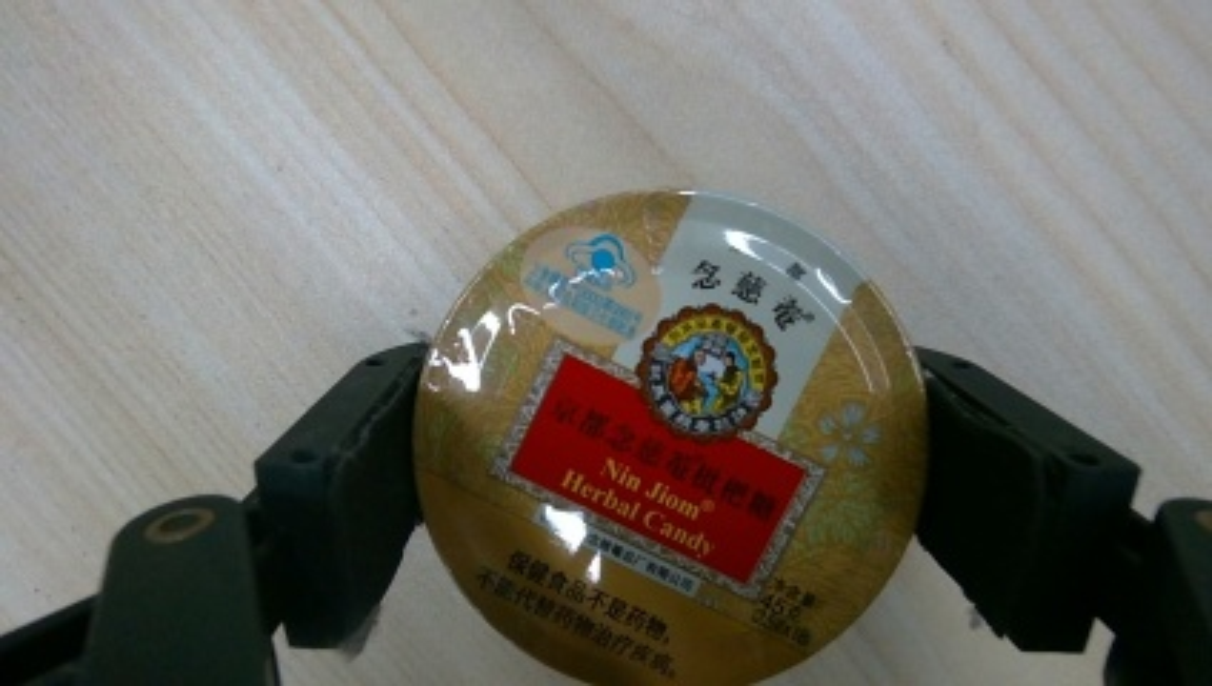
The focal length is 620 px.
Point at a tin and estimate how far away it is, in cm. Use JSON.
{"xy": [670, 435], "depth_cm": 7.1}
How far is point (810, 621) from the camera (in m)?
0.073
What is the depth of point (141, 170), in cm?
10.4
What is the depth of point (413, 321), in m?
0.105
